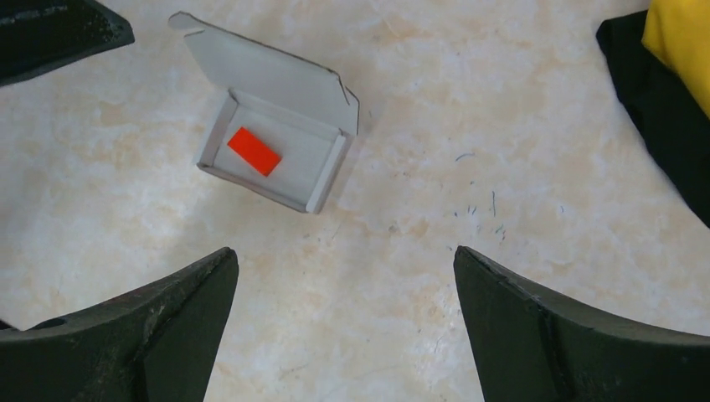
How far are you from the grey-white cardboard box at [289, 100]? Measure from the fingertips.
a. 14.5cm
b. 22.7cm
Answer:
b
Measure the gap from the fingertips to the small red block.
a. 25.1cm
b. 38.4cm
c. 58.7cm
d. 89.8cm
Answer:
a
